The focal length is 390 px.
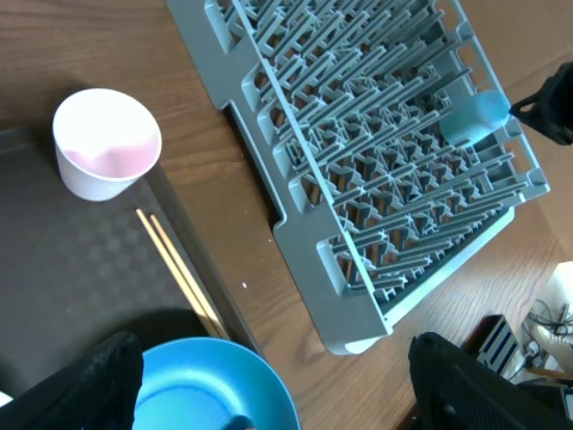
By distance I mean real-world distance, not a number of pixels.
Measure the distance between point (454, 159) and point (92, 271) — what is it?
58.9cm

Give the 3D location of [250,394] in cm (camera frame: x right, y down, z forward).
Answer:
(-3.5, 16.9, 36.4)

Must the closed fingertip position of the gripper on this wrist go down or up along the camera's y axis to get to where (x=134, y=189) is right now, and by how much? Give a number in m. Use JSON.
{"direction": "up", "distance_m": 0.059}

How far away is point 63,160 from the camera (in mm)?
278

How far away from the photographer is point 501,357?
0.599 metres

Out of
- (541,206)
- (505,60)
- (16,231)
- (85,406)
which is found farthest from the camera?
(541,206)

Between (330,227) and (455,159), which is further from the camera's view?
(455,159)

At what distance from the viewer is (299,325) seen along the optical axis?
43.7 centimetres

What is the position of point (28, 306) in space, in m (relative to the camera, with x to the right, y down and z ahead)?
(-0.206, 0.073, 0.302)

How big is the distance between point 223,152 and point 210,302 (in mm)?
171

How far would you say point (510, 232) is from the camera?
0.754 meters

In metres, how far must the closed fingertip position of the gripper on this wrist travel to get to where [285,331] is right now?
0.344

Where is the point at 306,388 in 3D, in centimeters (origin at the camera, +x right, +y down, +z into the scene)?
(2.1, 18.8, 42.0)

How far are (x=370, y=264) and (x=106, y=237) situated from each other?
0.311m

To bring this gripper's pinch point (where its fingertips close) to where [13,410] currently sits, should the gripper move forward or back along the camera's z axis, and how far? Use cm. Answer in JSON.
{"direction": "back", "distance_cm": 3.7}

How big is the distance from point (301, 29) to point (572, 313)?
9.243 feet

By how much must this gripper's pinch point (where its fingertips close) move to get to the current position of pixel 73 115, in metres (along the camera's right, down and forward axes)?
(-0.159, -0.110, 0.195)

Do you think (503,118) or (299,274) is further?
(503,118)

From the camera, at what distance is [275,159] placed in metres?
0.409

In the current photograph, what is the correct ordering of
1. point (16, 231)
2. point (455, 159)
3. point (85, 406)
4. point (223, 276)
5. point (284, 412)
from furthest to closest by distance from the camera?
point (455, 159) → point (223, 276) → point (284, 412) → point (16, 231) → point (85, 406)

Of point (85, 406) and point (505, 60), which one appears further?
point (505, 60)

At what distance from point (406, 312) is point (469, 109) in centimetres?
32.5

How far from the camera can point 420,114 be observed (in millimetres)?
658

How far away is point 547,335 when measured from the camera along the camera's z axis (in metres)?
2.096

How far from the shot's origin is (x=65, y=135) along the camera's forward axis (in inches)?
11.48

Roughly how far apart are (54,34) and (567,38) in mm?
828

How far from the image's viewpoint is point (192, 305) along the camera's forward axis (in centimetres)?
37.3
